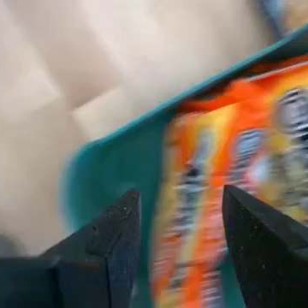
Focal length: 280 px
> State the lateral offset of the teal tray at [112, 172] with respect to the gripper tips.
4.4 centimetres to the left.
> how far forward along the gripper's pointing direction is the teal tray at [112, 172] relative to the finger tips
~11.1 centimetres.
